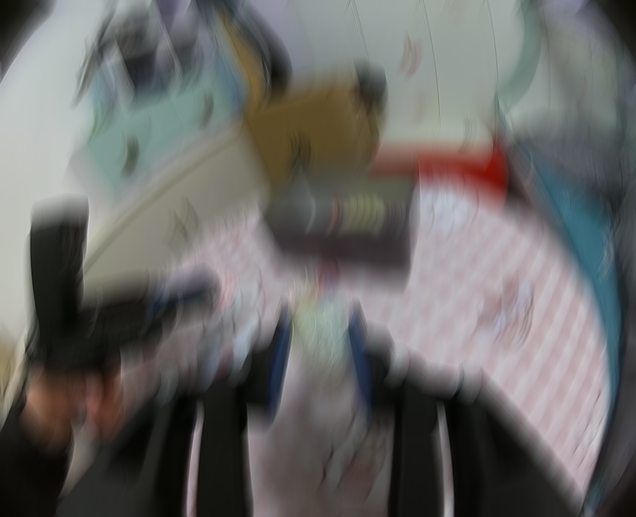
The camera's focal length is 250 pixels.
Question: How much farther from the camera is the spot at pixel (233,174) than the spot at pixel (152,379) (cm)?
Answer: Something like 73.1 cm.

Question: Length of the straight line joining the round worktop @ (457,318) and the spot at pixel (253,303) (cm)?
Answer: The distance is about 19.4 cm.

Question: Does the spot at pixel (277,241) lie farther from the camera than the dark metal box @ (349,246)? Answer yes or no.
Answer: yes

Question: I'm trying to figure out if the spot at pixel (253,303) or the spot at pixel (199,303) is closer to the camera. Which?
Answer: Pretty sure it's the spot at pixel (199,303).

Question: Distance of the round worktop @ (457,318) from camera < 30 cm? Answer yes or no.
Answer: yes

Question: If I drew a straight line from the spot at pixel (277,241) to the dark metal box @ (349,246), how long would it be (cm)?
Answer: Somewhere around 7.8 cm.

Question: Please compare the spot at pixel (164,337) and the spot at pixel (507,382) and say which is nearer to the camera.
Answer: Should be the spot at pixel (507,382).

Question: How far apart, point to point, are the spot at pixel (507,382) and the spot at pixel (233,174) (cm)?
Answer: I get 104.2 cm.

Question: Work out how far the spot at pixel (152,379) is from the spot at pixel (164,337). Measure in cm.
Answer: 5.6 cm

